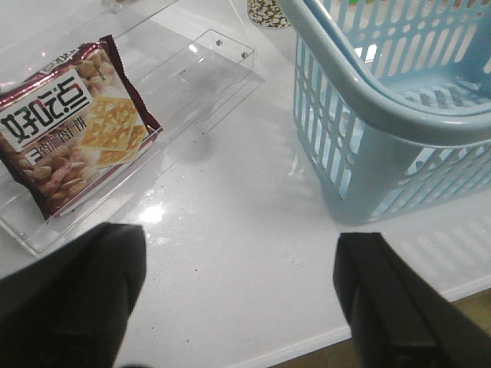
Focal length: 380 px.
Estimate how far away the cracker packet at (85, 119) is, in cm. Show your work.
Real span ≈ 13.6 cm
Edge pixels: (8, 169), (134, 88)
Apparent span = sqrt((134 - 8)^2 + (169 - 88)^2) = 150 px
Distance from the camera = focal length * real span / apparent span = 380 * 13.6 / 150 = 34.5 cm
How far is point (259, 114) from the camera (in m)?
0.468
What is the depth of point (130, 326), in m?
0.319
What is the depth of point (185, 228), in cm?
37.3
